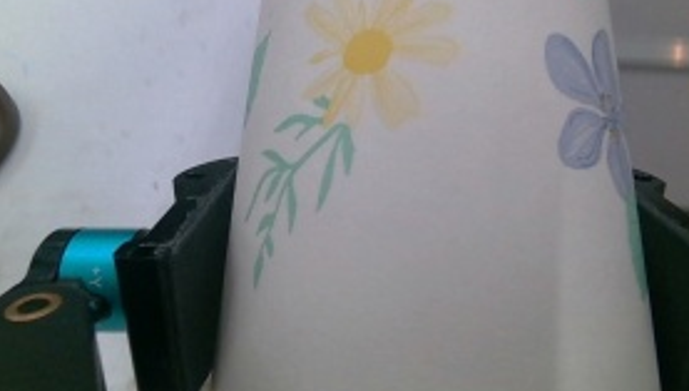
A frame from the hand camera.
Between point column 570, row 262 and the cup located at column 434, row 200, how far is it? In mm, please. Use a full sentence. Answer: The estimated distance from point column 570, row 262 to the cup located at column 434, row 200 is 18 millimetres.
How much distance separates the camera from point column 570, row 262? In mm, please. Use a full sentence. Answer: From the lens, point column 570, row 262 is about 62 millimetres away.
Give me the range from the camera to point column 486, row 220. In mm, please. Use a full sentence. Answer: The distance between the lens and point column 486, row 220 is 61 millimetres.
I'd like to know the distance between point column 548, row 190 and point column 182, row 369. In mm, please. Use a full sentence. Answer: The direct distance between point column 548, row 190 and point column 182, row 369 works out to 53 millimetres.
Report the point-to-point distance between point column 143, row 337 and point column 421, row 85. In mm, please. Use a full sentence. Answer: The straight-line distance between point column 143, row 337 and point column 421, row 85 is 49 millimetres.
